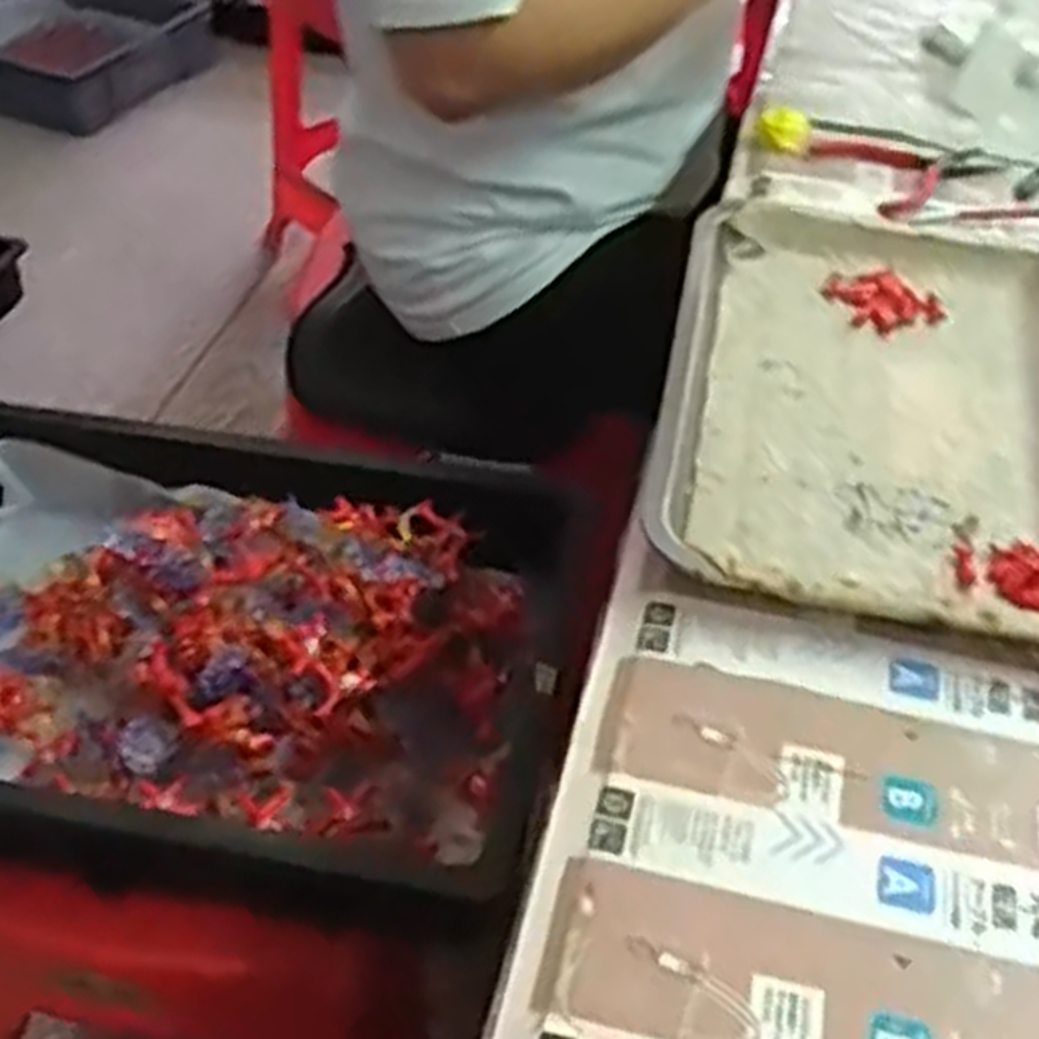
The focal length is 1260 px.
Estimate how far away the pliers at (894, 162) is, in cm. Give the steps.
Opposite edges: (805, 152), (956, 175)
Actual span across the line of sight: about 9.8 cm
Apparent span = sqrt((956 - 805)^2 + (175 - 152)^2) = 153 px
Depth = focal length * actual span / apparent span = 1260 * 9.8 / 153 = 80.7 cm
